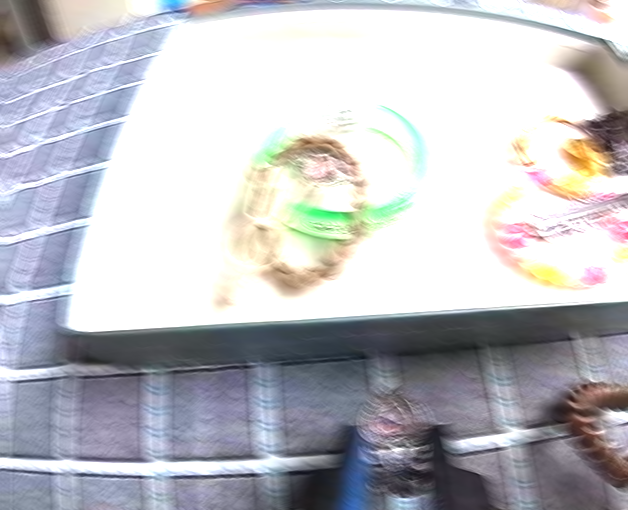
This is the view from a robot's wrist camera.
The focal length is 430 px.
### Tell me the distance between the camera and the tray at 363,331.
The tray at 363,331 sits about 133 millimetres away.

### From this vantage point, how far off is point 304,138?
174 millimetres from the camera.

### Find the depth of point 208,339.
133 millimetres, roughly.

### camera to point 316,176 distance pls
Roughly 184 millimetres from the viewpoint.

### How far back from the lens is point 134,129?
Around 194 millimetres.

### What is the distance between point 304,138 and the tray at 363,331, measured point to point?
Straight line: 85 millimetres.

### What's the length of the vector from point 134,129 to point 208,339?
Roughly 121 millimetres.

